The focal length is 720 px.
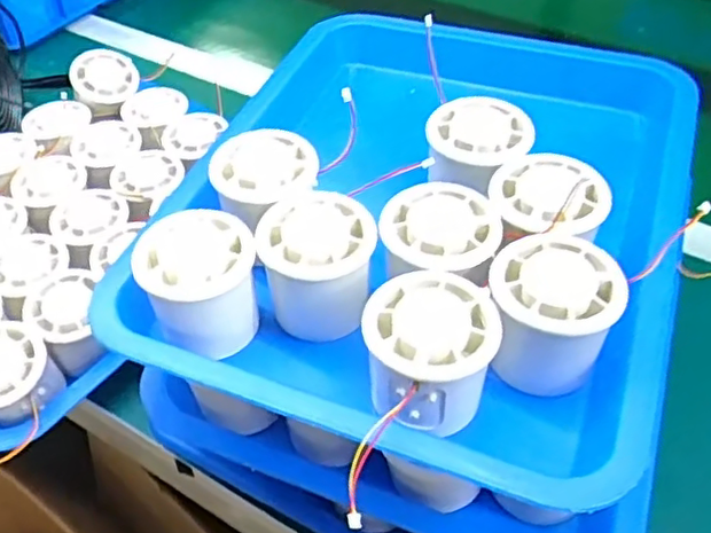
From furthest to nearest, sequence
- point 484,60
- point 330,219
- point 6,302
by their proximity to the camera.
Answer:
point 484,60, point 6,302, point 330,219

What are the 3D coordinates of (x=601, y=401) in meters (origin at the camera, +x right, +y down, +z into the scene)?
(0.109, 0.060, 0.326)

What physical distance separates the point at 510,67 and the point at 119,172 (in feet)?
1.03

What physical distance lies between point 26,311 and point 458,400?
30.1cm

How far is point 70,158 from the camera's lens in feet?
1.88

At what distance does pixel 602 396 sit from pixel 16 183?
1.472ft

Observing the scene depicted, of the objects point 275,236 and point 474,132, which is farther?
point 474,132

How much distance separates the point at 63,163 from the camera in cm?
56.4

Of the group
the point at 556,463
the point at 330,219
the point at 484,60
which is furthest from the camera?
the point at 484,60

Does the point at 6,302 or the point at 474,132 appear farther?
the point at 6,302

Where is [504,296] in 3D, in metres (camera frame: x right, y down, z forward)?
(0.064, 0.013, 0.316)

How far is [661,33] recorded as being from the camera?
1079 mm

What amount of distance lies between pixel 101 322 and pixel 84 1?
2.005 feet

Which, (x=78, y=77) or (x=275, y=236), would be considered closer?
(x=275, y=236)

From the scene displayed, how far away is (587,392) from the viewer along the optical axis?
13.06 inches

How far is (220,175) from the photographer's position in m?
0.38

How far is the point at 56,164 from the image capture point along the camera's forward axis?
560mm

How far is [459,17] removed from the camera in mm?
1106

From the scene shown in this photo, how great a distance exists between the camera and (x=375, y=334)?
11.95 inches

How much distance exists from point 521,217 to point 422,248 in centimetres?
5.1

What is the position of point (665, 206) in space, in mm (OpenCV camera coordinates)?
(162, -31, 385)

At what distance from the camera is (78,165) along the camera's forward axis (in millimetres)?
565

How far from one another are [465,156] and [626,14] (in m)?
0.76
